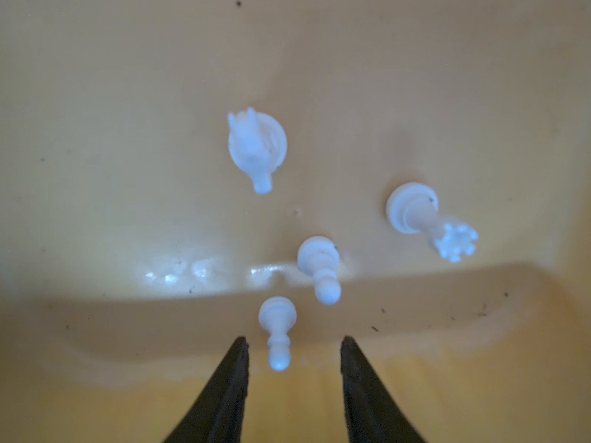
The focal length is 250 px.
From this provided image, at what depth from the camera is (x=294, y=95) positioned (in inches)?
3.13

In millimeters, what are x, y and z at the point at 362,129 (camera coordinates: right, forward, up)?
(23, 86, 30)

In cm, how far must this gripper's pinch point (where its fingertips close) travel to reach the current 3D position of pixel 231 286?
3.3

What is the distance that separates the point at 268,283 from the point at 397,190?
0.061 meters

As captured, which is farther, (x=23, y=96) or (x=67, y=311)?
(x=67, y=311)

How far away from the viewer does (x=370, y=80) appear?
0.262 feet

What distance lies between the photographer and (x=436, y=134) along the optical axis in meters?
0.089

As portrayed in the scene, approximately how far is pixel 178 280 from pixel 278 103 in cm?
7.6

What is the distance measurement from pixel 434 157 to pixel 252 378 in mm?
123

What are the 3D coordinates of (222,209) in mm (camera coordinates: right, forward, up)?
(-27, 91, 4)

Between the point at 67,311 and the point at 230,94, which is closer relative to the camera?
the point at 230,94

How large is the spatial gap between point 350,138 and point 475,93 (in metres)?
0.045

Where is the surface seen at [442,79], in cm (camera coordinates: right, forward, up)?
(4.9, 8.1, 4.5)

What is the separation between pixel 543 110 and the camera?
0.088m

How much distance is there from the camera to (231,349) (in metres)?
0.086

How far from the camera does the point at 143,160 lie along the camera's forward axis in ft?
0.273

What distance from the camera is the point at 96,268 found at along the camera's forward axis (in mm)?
98

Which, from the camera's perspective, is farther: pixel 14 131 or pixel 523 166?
pixel 523 166

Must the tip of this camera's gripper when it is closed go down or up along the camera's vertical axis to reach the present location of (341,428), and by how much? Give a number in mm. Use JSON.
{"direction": "down", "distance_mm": 49}

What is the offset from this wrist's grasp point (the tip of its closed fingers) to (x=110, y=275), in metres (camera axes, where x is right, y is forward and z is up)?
(-0.072, 0.003, 0.026)

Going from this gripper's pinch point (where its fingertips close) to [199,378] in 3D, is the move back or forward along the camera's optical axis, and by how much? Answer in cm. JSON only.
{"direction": "forward", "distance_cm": 2.8}

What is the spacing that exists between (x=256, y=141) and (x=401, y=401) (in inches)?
5.29

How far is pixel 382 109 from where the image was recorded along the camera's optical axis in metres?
0.084

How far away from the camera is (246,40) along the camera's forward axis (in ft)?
0.237

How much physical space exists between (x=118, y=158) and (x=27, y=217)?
41 millimetres
